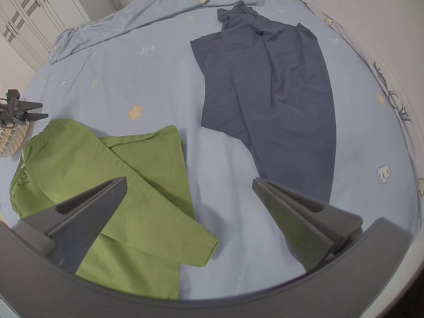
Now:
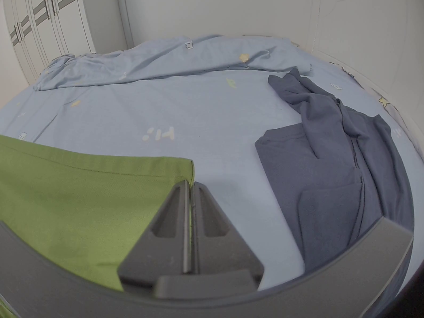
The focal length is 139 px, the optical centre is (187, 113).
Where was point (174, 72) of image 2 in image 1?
[154, 19]
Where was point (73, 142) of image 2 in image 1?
[103, 67]
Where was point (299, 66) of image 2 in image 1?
out of view
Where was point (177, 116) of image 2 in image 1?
[156, 40]
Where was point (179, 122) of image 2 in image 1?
[157, 42]
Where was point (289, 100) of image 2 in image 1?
[221, 20]
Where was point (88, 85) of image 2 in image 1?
[98, 42]
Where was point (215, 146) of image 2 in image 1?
[173, 46]
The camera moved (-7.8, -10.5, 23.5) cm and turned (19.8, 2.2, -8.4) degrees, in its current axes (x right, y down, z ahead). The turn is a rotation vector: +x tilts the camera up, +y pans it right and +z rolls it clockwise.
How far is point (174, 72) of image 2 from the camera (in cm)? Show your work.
Match in image 1: (154, 19)
Lens distortion: too large to triangulate
Depth ≈ 39.8 cm
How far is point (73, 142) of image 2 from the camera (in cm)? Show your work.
Match in image 1: (103, 67)
Lens distortion: too large to triangulate
Depth ≈ 20.8 cm
